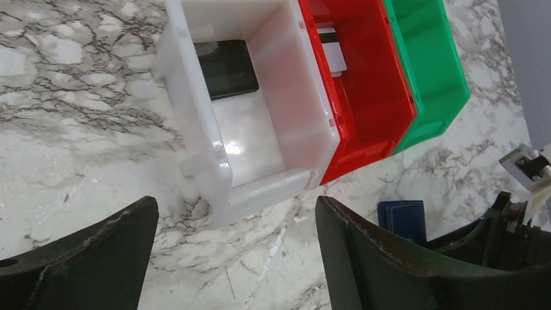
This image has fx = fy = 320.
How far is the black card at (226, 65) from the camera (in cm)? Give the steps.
True size ~ 5.4 cm
Endpoints: (219, 41), (235, 95)
Size in pixels = sqrt((235 - 219)**2 + (95 - 41)**2) = 56 px
Distance from the camera = focal length * true size / size in pixels = 320 * 5.4 / 56 = 30.9 cm
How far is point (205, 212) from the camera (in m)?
0.29
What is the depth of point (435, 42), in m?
0.41
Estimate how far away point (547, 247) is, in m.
0.30
